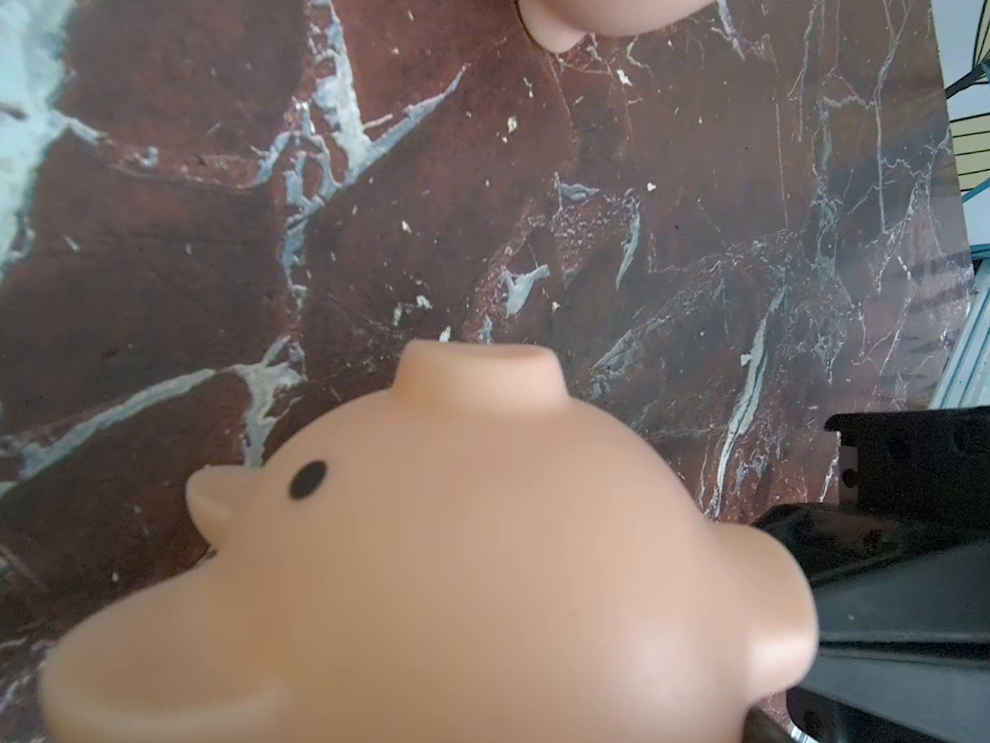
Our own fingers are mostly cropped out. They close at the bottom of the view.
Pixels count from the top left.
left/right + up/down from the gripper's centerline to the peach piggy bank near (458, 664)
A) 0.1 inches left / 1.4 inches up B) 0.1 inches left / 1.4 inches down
A
